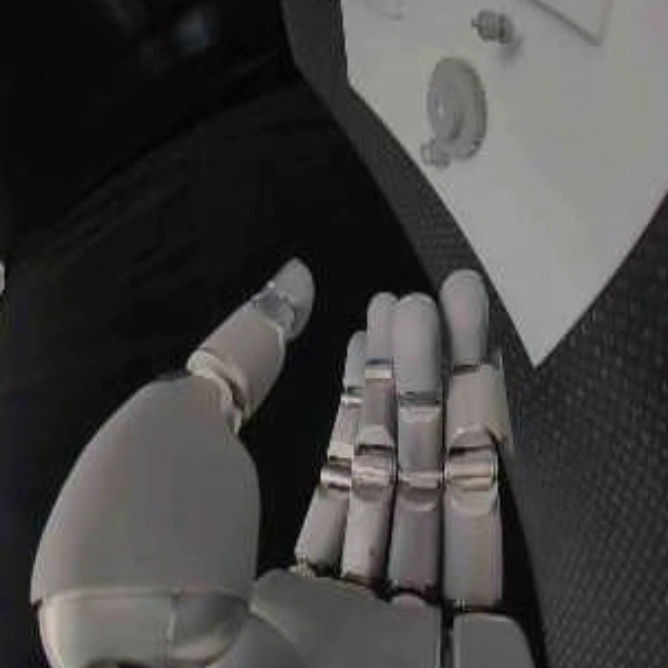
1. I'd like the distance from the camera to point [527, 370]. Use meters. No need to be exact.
Estimated at 0.22 m.
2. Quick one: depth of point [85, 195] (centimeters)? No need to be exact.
Estimated at 123 cm.
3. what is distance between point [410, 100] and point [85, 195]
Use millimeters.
Approximately 1772 mm.
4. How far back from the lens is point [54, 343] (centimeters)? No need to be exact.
Its depth is about 84 cm.
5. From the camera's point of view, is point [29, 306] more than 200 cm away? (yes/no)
No
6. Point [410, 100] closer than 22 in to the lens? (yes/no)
Yes
